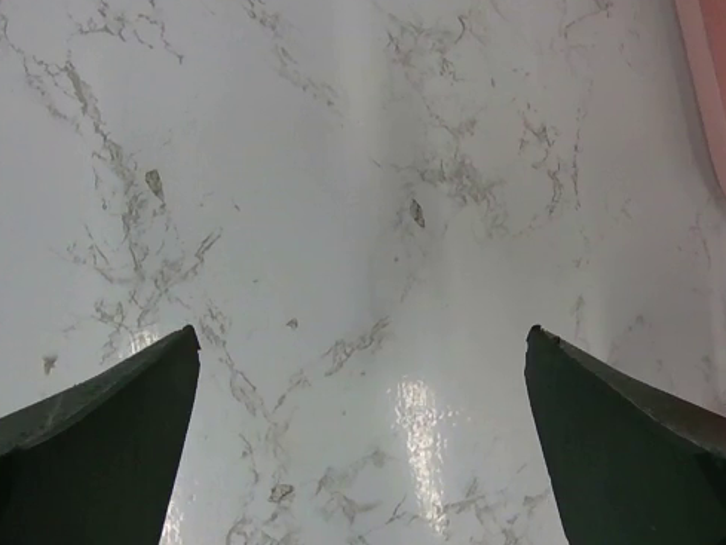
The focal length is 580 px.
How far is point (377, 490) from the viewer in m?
0.28

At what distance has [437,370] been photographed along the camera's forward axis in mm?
284

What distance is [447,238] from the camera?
0.933 feet

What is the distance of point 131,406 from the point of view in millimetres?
108

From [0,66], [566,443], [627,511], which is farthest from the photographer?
[0,66]

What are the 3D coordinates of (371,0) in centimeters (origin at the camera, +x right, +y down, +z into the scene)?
(0.4, -13.5, 28.4)

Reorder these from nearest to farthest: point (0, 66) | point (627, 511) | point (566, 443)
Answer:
point (627, 511) < point (566, 443) < point (0, 66)

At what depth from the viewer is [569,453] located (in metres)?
0.12

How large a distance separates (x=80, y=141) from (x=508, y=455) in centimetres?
25.9

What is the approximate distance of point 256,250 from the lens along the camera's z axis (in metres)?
0.28

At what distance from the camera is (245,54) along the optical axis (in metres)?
0.28

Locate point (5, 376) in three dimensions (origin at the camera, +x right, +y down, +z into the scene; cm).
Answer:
(-17.3, 5.0, 27.9)

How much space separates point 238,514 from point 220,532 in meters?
0.01

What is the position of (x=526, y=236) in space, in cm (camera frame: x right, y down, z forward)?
(8.0, -1.8, 28.5)

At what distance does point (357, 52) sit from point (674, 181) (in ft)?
0.56

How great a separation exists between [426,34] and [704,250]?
0.575 ft

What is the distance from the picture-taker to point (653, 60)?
0.942 feet

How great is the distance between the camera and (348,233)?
0.28 meters

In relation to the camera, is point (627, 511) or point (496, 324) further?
point (496, 324)

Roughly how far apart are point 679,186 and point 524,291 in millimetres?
95

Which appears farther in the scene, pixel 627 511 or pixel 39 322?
pixel 39 322

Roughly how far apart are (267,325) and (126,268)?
0.242 feet

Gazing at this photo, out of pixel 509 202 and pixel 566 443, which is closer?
pixel 566 443
